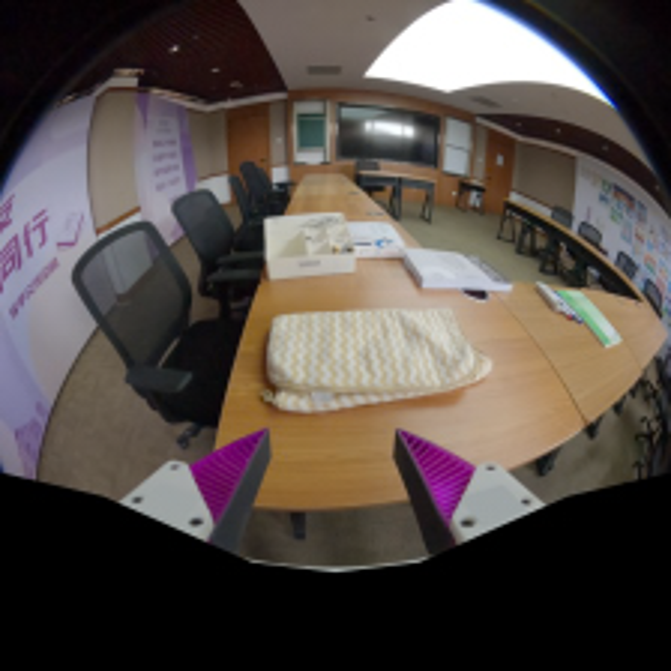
Question: If I'm looking through this camera, how far away is pixel x=486, y=226? Report lengths in m.
Answer: 4.26 m.

Question: Check whether the distance from the camera to pixel x=250, y=193 is below 3 m. Return a boolean.
Answer: True

Question: Measure pixel x=325, y=163 to pixel x=486, y=226, straight line. Report lengths in m.
Answer: 3.53 m.

Question: Tell me how far into the scene pixel x=325, y=163 sits, measured from the camera. Report lengths in m.
Answer: 4.59 m.

